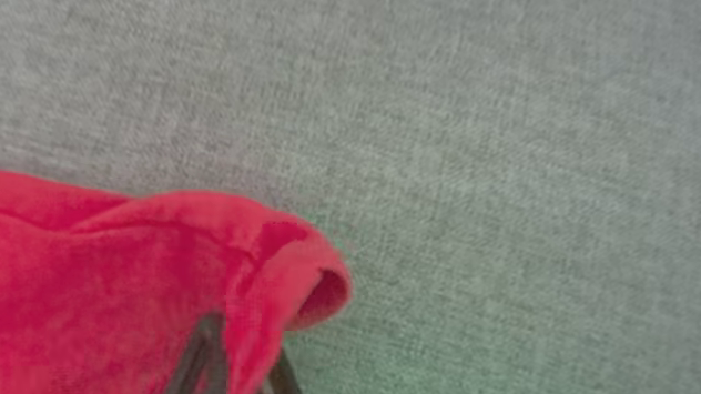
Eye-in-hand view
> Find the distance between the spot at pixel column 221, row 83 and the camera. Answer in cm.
It's about 12.0cm away.
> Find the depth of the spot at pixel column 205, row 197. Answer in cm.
The camera is 10.5cm from the spot at pixel column 205, row 197.
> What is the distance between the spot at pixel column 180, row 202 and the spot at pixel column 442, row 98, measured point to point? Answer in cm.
They're about 6.6cm apart.
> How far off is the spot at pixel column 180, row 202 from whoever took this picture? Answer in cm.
I'd say 10.3cm.
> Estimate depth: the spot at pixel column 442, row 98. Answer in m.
Estimated at 0.135m.
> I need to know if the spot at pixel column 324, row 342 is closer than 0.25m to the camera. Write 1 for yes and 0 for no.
1
